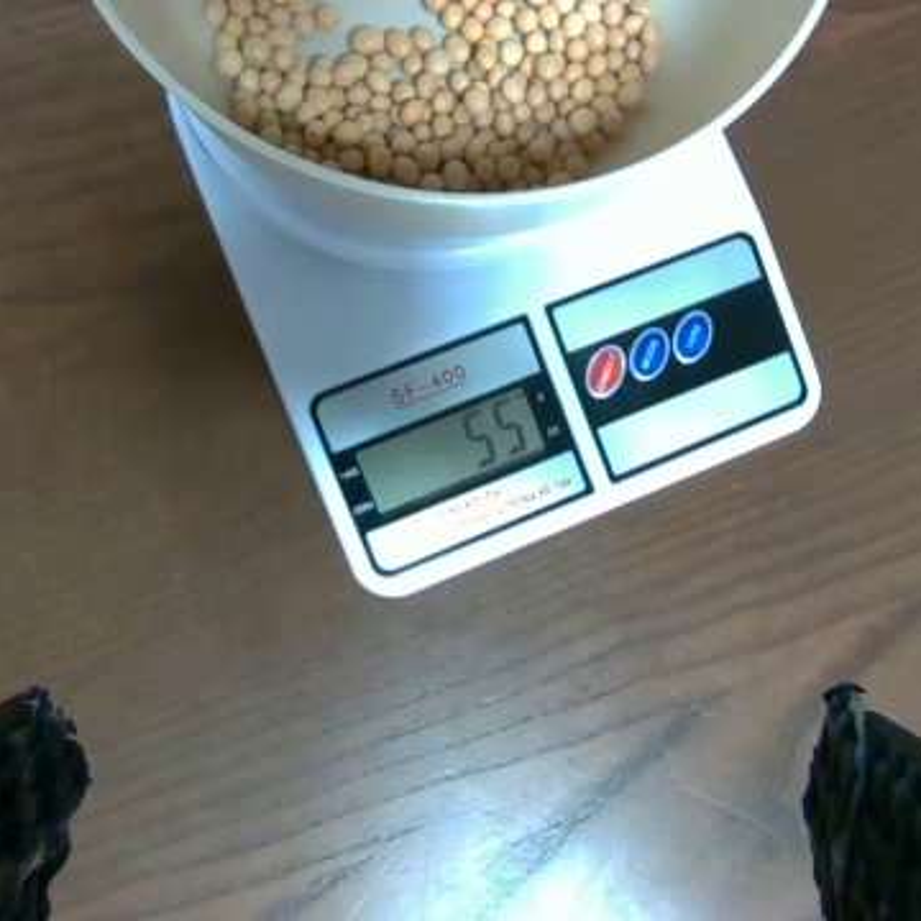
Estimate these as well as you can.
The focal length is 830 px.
Is the display at pixel <477, 438> too wide for gripper fingers that max out at 4.5 centimetres?
A) Yes
B) No
B
Could you work out how the small white rectangular digital scale at pixel <523, 379> must move to reach the display at pixel <477, 438>, in terms of the camera's left/right, up/down and forward/back?
Left: 1.4 centimetres / down: 1.7 centimetres / back: 0.2 centimetres.
